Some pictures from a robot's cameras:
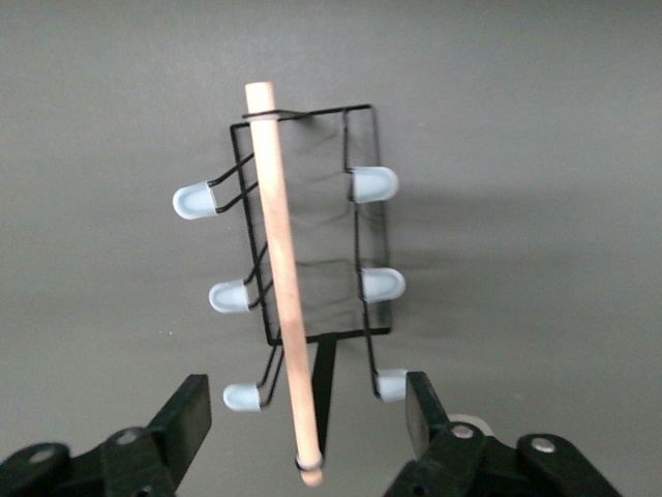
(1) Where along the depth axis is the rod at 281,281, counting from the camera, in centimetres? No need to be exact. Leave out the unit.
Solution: 22
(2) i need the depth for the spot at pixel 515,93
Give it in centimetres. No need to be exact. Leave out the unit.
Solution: 35
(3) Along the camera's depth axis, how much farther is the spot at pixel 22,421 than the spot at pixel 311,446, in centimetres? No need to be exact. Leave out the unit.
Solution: 23
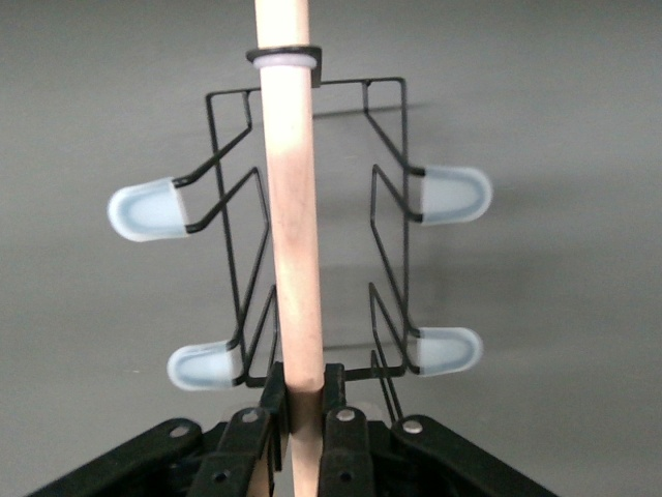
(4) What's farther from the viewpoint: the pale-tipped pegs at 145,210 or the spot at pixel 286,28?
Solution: pale-tipped pegs at 145,210
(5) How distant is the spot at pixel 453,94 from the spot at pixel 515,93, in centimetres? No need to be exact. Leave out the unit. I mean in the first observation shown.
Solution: 5
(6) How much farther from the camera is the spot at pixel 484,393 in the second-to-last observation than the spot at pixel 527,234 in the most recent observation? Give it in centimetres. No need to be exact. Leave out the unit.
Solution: 7
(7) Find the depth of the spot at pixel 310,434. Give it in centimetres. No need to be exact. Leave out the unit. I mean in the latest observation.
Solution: 14
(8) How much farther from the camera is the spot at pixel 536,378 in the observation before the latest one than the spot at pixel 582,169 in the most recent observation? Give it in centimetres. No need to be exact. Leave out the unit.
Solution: 8
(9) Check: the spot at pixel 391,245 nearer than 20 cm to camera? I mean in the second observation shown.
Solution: No.
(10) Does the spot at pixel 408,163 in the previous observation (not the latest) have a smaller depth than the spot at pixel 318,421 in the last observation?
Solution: No.
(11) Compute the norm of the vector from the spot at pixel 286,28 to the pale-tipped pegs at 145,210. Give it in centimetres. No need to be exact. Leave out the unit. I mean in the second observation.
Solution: 8
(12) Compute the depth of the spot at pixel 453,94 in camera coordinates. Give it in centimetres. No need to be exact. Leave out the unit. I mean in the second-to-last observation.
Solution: 35
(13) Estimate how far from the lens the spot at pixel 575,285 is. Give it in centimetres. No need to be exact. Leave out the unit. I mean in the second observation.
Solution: 38
